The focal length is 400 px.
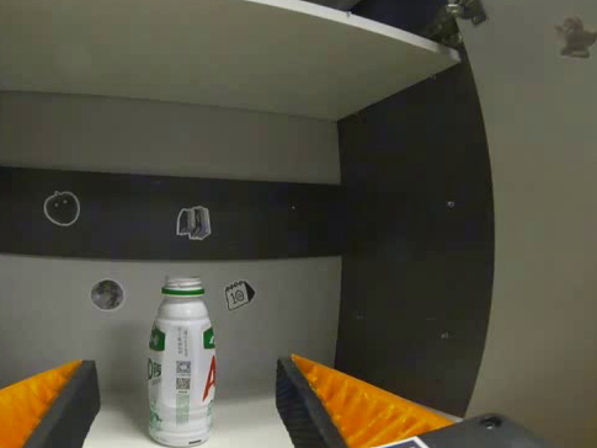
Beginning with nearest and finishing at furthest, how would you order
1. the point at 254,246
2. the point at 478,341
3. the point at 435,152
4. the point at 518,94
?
the point at 518,94, the point at 478,341, the point at 435,152, the point at 254,246

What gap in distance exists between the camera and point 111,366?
0.454 meters

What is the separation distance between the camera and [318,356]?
0.611m

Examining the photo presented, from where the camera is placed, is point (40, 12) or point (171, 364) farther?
point (171, 364)

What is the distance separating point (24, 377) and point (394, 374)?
1.615ft

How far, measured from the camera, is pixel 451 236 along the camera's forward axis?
16.95 inches

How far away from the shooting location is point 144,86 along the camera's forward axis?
434 mm

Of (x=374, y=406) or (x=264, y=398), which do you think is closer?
(x=374, y=406)

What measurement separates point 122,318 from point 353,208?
37.4 cm

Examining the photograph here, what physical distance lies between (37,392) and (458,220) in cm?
41.9

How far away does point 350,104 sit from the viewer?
1.793ft

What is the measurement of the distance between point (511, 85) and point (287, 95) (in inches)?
11.54

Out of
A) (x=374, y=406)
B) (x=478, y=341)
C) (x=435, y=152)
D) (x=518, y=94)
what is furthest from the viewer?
(x=435, y=152)

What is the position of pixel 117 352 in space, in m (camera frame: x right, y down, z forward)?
(-0.225, 0.202, 0.458)

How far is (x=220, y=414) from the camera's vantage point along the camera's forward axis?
44.8cm

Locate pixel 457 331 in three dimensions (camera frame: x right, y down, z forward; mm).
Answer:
(187, 139, 411)

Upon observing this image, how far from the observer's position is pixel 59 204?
420 mm

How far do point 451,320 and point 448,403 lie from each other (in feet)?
0.373

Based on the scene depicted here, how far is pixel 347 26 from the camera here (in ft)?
1.058

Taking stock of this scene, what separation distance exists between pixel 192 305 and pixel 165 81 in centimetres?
29.8

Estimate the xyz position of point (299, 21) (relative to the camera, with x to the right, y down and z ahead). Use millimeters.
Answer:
(12, -202, 311)

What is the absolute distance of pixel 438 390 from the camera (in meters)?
0.420

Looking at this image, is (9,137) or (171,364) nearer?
(171,364)
